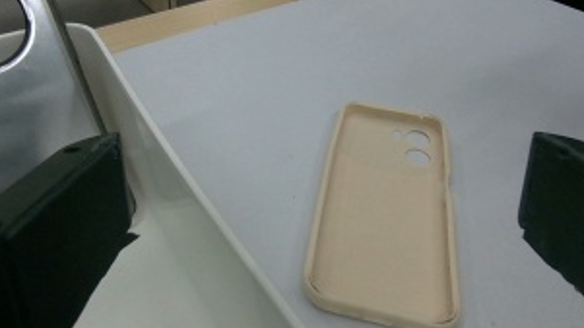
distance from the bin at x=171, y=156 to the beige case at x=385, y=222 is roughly 15.2 centimetres
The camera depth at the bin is 16.1 centimetres.
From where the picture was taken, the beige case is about 26.0 centimetres away.
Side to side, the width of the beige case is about 8.3 centimetres.
